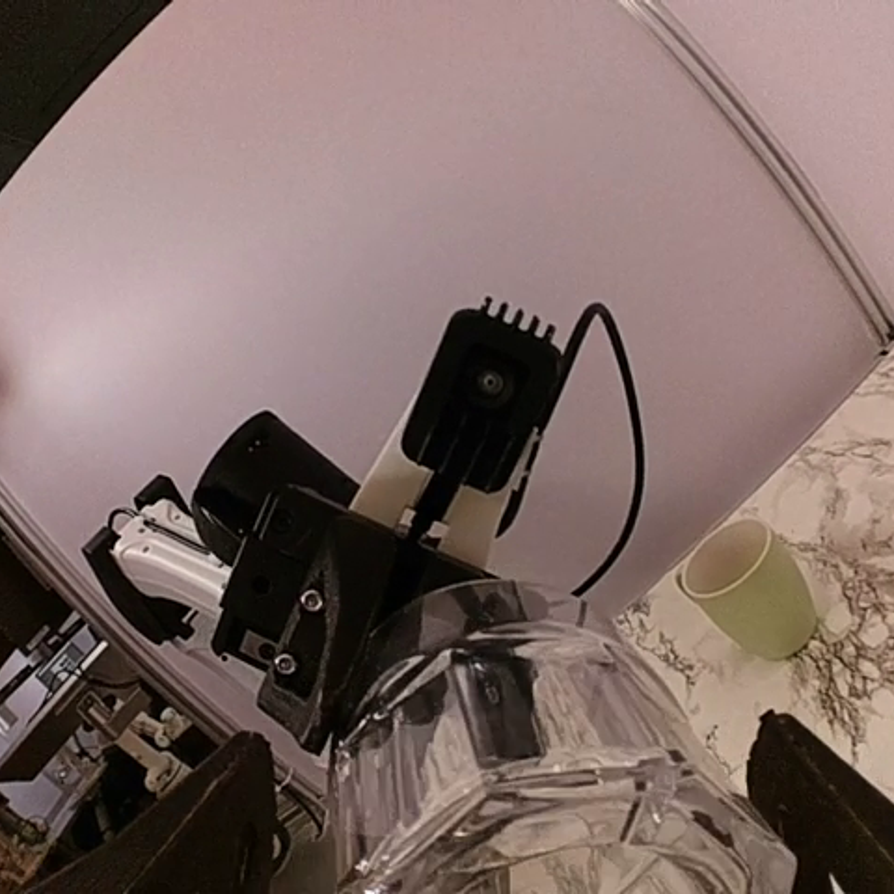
### In this picture, the mug is left of the gripper or right? Tell me briefly.
Measured against the claw, the mug lies right.

### Forward distance along the gripper's pointing direction, fingertips to the mug (metres)? Use a full sentence.
Along where the gripper points, the separation between its tips and the mug is 0.277 meters.

